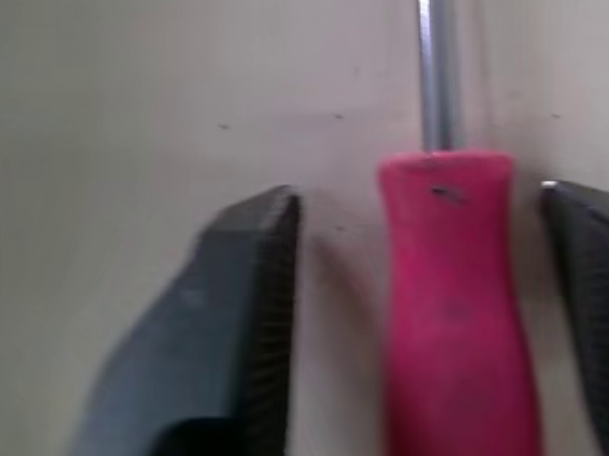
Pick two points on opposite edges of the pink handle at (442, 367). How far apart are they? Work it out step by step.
Real size: about 1.8 cm
Edge pixels: (387, 369), (530, 366)
Size in the image = sqrt((530 - 387)^2 + (369 - 366)^2) = 143 px
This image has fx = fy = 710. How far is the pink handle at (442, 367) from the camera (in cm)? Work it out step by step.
Distance = focal length * real size / size in the image = 710 * 1.8 / 143 = 8.9 cm
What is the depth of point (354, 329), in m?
0.105
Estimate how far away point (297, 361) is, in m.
0.105
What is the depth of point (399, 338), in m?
0.090
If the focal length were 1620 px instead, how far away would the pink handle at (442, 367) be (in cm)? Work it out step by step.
Distance = focal length * real size / size in the image = 1620 * 1.8 / 143 = 20.4 cm
